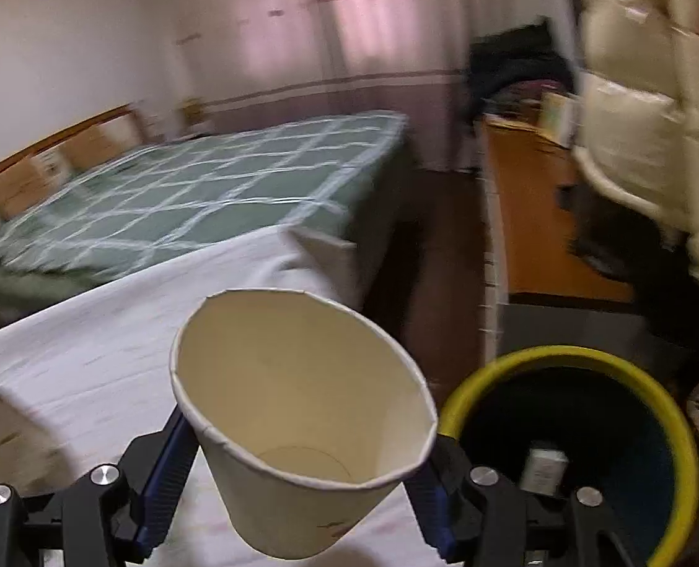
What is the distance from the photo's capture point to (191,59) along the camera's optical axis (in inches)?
109.17

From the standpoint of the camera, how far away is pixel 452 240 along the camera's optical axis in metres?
2.03

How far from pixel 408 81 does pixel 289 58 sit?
95.2 cm

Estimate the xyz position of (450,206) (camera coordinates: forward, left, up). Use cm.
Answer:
(237.4, -66.1, 49.8)

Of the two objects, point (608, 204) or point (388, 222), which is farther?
point (388, 222)

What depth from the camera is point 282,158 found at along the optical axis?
147.3cm

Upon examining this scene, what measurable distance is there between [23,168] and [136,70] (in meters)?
1.43

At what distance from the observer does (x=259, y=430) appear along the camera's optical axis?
123mm

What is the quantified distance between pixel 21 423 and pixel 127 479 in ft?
0.65

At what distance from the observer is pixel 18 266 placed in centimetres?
113.3

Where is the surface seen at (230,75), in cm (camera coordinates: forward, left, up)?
(279.7, 94.9, 180.8)

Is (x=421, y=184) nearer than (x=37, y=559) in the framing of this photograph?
No

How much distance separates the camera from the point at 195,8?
2488 millimetres

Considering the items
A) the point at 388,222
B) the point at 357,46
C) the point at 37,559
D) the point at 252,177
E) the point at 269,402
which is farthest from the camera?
the point at 357,46

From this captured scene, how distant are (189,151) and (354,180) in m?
1.45

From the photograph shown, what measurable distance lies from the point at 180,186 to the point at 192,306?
4.356 ft

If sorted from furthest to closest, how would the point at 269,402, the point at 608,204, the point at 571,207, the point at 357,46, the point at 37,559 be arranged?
the point at 357,46 → the point at 571,207 → the point at 608,204 → the point at 269,402 → the point at 37,559

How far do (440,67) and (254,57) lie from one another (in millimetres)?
1486

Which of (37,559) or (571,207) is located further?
(571,207)

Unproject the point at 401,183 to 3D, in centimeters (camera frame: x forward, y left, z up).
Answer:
(176.0, -25.6, 47.3)

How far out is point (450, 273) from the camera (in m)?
1.78

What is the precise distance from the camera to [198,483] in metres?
0.19

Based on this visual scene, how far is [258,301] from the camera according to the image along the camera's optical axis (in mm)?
117
